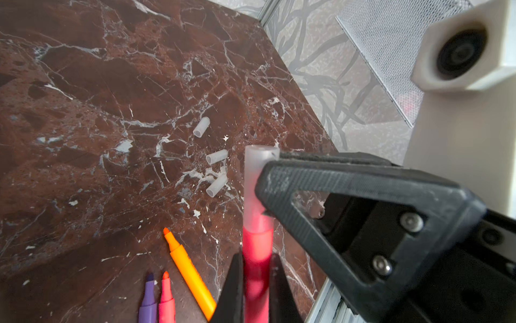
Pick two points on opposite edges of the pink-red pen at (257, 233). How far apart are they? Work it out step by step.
Actual span ≈ 1.4 cm
Endpoints: (243, 233), (273, 234)
Span in the image = √((273 - 243)² + (234 - 233)²) = 30 px
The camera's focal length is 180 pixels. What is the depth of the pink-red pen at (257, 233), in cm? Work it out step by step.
Depth = focal length · actual span / span in the image = 180 · 1.4 / 30 = 8.4 cm
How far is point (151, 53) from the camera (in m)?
0.321
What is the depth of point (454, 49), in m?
0.085
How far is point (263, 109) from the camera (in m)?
0.455
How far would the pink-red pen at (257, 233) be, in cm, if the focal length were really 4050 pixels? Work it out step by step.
Depth = focal length · actual span / span in the image = 4050 · 1.4 / 30 = 189.0 cm
